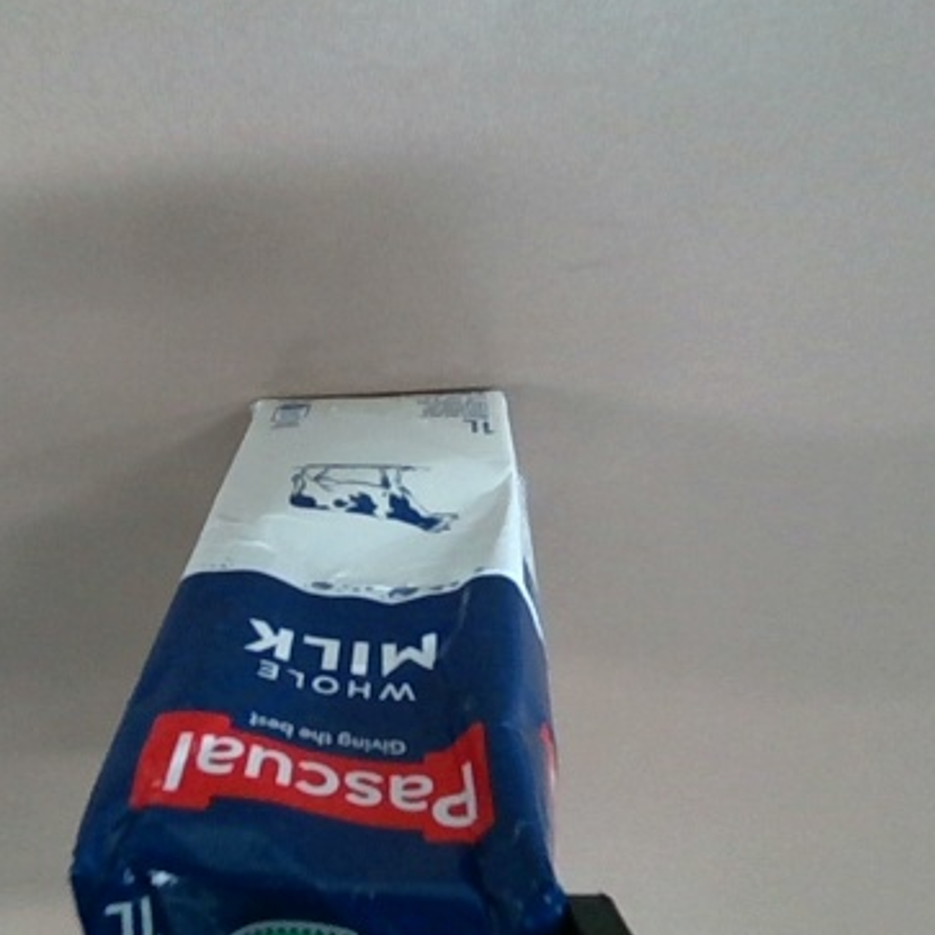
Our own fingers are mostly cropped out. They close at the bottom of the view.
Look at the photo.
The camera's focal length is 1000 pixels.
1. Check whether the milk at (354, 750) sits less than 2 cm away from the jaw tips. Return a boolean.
false
